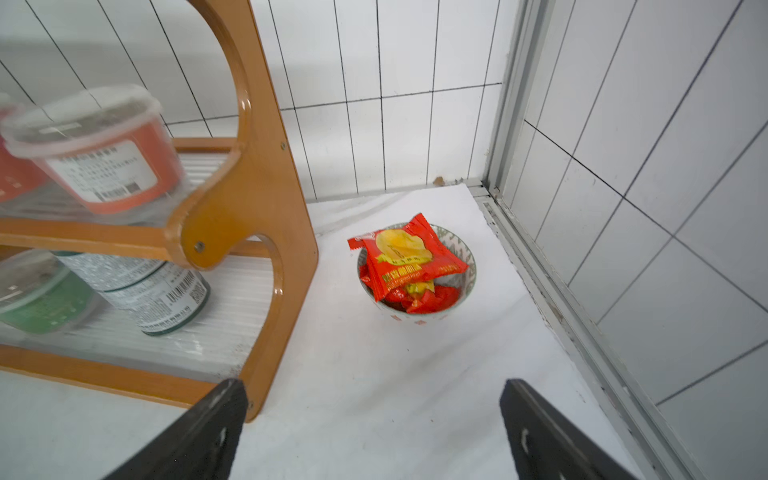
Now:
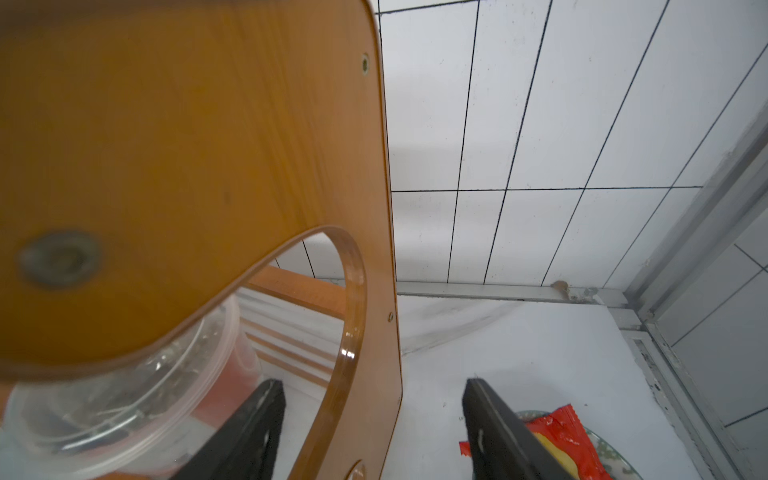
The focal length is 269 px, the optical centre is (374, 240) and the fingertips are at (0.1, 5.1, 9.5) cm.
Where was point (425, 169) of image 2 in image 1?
[318, 85]
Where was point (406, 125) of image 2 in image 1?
[296, 46]
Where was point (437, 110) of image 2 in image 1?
[316, 29]
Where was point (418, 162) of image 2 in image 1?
[311, 78]
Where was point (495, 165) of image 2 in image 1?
[368, 75]
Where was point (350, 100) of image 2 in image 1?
out of view
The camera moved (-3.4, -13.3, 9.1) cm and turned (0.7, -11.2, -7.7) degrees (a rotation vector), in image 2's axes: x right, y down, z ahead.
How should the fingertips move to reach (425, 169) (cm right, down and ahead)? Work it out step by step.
Same point in image 1: (318, 85)
Lens distortion: small, but non-square pixels can throw off triangulation
Depth ≈ 30.1 cm
Right of the camera ≈ 5.6 cm
Down from the camera ≈ -7.3 cm
Offset = (right, down, depth) - fingertips = (5.6, -7.3, 30.1) - (0.1, 5.1, 9.5) = (5.5, -12.4, 20.6) cm
Between the fingers? no
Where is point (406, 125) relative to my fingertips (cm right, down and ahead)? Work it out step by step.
Same point in image 1: (296, 46)
Lens distortion: small, but non-square pixels can throw off triangulation
Depth ≈ 27.4 cm
Right of the camera ≈ 3.2 cm
Down from the camera ≈ -10.9 cm
Offset = (right, down, depth) - fingertips = (3.2, -10.9, 27.4) - (0.1, 5.1, 9.5) = (3.1, -16.0, 17.9) cm
Between the fingers? no
